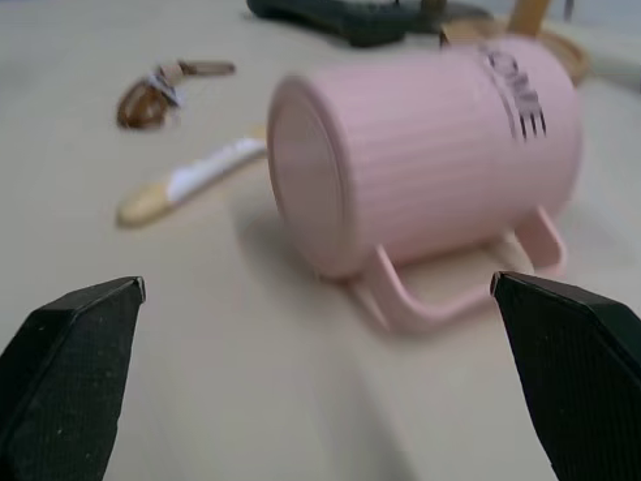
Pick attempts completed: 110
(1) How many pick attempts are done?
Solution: 110 pick attempts have been completed.
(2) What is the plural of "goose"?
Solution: Geese
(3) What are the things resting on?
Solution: They are resting on a pale, smooth surface that looks like a tabletop.
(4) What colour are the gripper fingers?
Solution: The gripper fingers are black.
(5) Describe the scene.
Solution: A pink mug with dark lettering lies on its side on a pale surface, between two dark gripper fingers. Behind it are a white stick-like object with a yellowish end and a small brown item. More blurry objects, including something dark, sit in the background.
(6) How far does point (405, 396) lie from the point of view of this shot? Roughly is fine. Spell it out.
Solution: sixteen centimetres
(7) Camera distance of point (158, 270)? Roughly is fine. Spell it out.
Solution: twenty-one centimetres
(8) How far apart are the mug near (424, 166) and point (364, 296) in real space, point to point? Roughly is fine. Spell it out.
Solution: six centimetres
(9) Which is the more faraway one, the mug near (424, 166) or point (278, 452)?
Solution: the mug near (424, 166)
